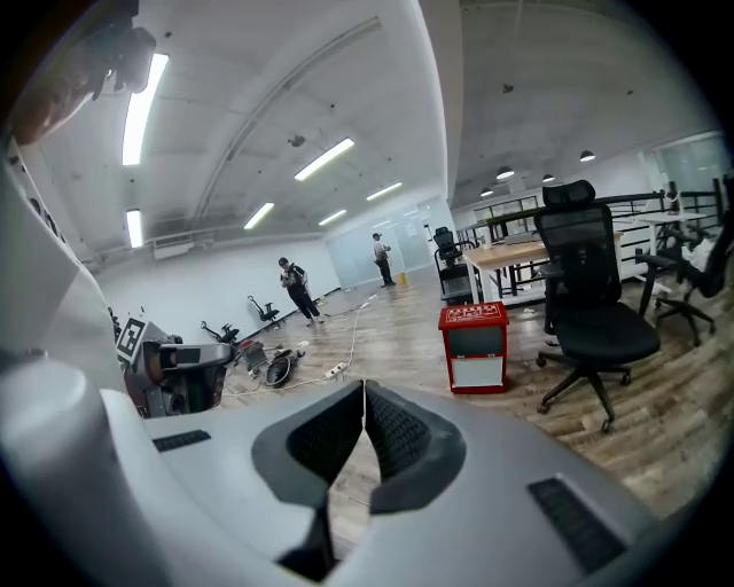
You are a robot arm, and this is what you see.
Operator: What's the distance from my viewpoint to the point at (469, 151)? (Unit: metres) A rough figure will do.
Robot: 3.5 m
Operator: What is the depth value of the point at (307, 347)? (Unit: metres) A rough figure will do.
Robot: 2.6 m
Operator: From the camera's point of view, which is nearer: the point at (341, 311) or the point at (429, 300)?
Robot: The point at (429, 300)
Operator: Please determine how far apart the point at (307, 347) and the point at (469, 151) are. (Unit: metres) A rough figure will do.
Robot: 6.2 m
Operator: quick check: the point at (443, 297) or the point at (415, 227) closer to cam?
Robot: The point at (443, 297)
